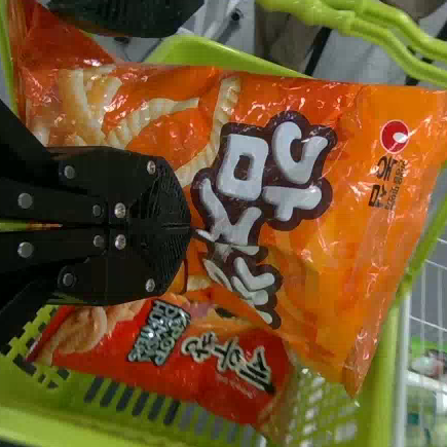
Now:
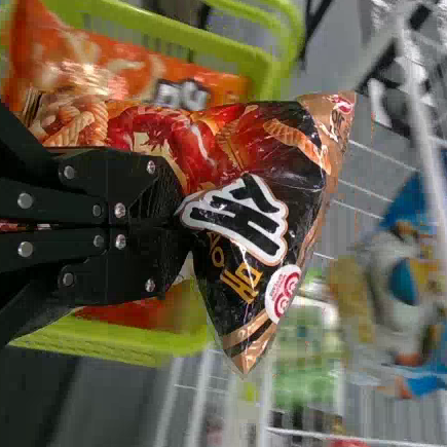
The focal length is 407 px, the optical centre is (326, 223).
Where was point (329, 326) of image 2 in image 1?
[442, 411]
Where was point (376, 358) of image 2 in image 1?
out of view
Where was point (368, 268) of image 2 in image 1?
out of view
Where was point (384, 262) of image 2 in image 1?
out of view
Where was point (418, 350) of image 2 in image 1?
out of view
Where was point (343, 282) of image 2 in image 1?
out of view
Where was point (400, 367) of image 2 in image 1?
out of view
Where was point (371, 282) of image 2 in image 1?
out of view
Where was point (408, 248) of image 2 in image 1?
out of view
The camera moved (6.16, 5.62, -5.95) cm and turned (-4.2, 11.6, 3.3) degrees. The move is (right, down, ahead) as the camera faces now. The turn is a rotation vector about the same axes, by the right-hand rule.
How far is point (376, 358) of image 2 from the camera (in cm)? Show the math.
Same point in image 1: out of view, so can't triangulate
Estimated depth: about 43.4 cm
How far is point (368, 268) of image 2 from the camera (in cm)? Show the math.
Same point in image 1: out of view, so can't triangulate
Estimated depth: about 47.3 cm
